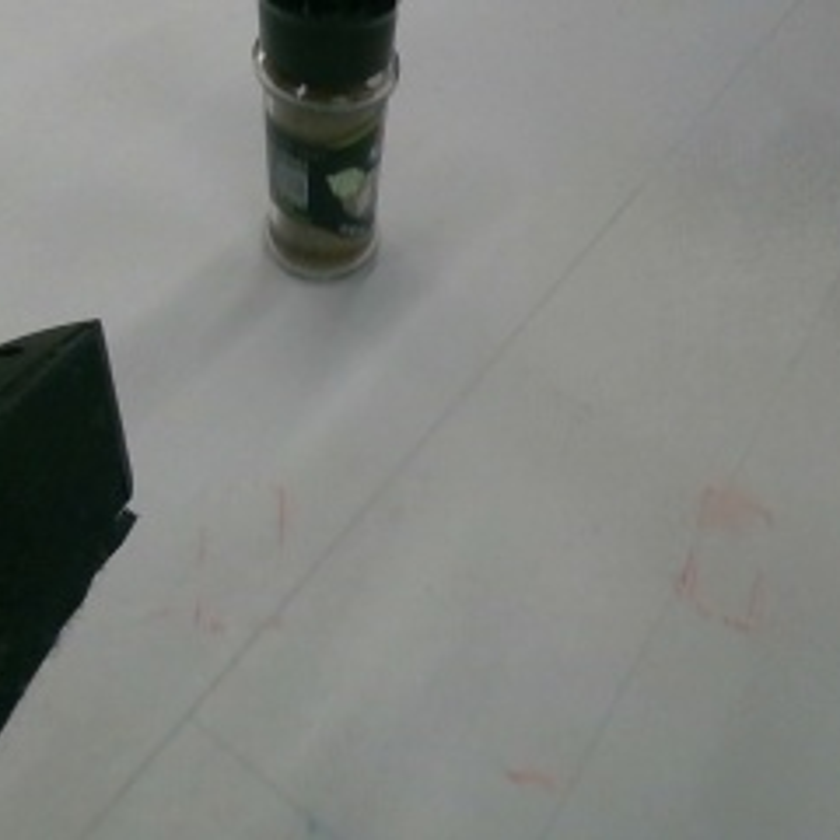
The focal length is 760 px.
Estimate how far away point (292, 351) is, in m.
0.257
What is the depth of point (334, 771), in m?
0.193
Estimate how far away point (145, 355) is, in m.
0.247
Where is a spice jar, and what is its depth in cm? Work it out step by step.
Position in the image: (320, 54)
Opposite edges: (267, 140), (379, 140)
Size in the image = 379 - 267 = 112 px
Actual size ~ 3.4 cm
Distance = focal length * actual size / size in the image = 760 * 3.4 / 112 = 23.1 cm
